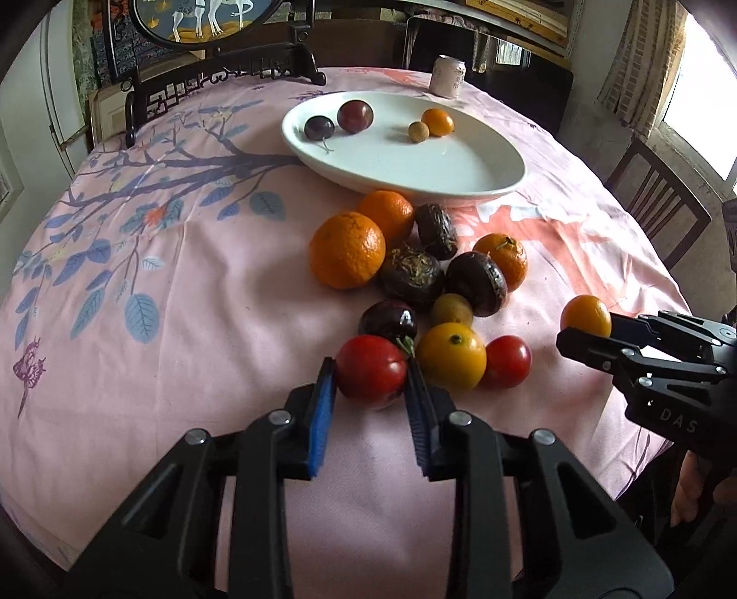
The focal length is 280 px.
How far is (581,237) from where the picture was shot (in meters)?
0.228

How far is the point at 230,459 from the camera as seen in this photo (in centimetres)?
6.1

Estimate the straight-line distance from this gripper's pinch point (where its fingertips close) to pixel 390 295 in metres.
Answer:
0.052

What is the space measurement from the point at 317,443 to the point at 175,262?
0.170m

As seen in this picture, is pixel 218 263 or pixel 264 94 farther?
pixel 264 94

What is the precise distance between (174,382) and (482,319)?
186 mm

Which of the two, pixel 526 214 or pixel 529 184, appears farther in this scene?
pixel 529 184

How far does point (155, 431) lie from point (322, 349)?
0.353ft

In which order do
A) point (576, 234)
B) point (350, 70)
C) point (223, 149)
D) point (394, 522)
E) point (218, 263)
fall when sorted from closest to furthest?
point (394, 522), point (218, 263), point (576, 234), point (223, 149), point (350, 70)

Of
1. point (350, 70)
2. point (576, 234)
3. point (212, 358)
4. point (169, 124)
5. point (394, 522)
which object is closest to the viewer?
point (394, 522)

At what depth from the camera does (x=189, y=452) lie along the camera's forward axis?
54 mm

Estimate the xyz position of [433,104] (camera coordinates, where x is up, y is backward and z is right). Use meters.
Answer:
(0.260, -0.323, 0.089)

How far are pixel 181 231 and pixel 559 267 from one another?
0.314 meters

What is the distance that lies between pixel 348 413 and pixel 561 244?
9.31 inches

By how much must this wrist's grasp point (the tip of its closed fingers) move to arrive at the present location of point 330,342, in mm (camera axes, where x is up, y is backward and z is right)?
(8, -19, -20)

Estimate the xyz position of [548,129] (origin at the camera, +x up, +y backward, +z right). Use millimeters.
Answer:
(913, -1153, 1006)

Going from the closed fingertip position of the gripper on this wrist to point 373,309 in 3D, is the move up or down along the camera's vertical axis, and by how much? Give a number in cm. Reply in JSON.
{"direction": "up", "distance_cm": 2.6}

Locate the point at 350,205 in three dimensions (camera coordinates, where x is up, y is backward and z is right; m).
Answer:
(0.068, -0.216, -0.014)

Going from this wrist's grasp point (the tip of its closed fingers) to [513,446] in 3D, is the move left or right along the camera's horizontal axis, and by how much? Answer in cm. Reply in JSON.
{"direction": "right", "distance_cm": 4.2}

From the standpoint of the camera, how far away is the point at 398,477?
0.360 feet

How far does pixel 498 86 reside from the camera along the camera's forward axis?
165.0cm

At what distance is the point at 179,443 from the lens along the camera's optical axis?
5.7 cm

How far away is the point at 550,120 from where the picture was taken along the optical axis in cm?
110.7

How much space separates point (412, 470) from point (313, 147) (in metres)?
0.273

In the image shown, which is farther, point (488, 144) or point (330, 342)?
point (488, 144)

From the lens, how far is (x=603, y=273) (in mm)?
208

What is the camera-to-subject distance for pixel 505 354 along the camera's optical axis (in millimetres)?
130
